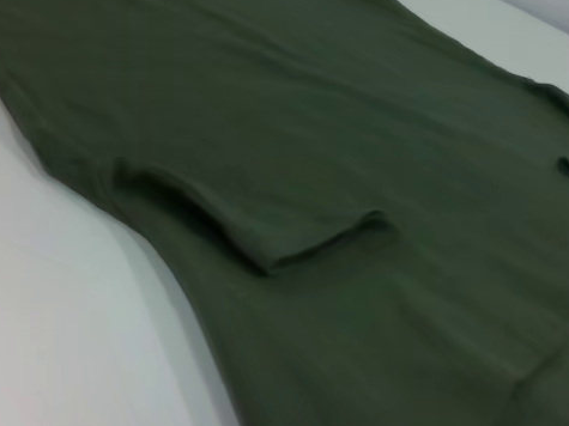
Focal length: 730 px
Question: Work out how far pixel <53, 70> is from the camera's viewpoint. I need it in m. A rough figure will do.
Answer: about 0.43 meters

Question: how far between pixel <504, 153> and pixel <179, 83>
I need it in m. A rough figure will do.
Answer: about 0.24 meters

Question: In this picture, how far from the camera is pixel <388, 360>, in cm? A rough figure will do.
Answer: about 28 centimeters

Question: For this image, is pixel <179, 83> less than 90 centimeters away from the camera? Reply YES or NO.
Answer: YES

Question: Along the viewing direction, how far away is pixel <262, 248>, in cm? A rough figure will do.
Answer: about 31 centimeters

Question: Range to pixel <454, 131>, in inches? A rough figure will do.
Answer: about 21 inches

